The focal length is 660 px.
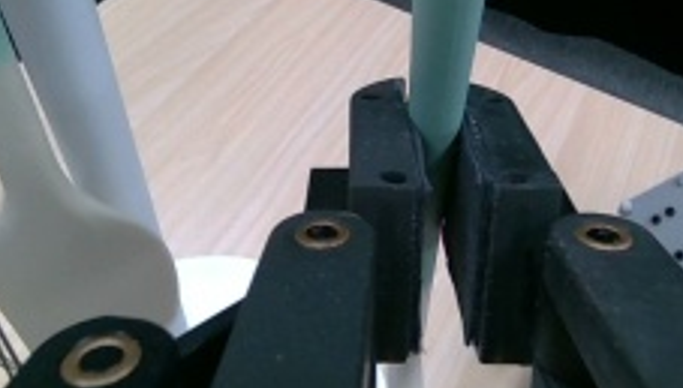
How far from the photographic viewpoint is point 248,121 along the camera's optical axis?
0.509 m

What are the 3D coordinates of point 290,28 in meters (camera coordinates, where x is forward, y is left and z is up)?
(0.576, 0.045, 0.148)

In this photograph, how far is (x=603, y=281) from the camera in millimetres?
68

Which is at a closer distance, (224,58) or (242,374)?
(242,374)

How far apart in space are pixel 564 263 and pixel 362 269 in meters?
0.023

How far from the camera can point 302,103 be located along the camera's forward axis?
1.717 ft

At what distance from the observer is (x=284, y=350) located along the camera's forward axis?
60 mm

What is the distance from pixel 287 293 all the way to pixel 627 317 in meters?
0.033

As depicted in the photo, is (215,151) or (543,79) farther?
(543,79)

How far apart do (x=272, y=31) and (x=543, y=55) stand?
1.152 meters

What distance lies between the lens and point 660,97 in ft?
4.905

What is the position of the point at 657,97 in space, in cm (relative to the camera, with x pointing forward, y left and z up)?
(149.4, -75.4, 22.9)

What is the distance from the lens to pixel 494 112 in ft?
0.337

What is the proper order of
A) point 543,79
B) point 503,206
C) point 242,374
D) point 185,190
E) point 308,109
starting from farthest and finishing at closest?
point 543,79 → point 308,109 → point 185,190 → point 503,206 → point 242,374

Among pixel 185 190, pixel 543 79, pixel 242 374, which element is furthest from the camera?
pixel 543 79

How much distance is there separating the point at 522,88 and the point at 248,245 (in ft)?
0.883

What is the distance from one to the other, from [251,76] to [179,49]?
0.069 metres

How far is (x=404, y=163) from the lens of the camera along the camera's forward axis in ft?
0.288

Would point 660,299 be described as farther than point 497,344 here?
No

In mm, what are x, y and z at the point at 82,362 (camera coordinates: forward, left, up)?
(63, 24, -15)

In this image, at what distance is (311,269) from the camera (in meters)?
0.071

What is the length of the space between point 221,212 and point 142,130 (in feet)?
0.316

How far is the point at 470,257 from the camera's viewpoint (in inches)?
3.52
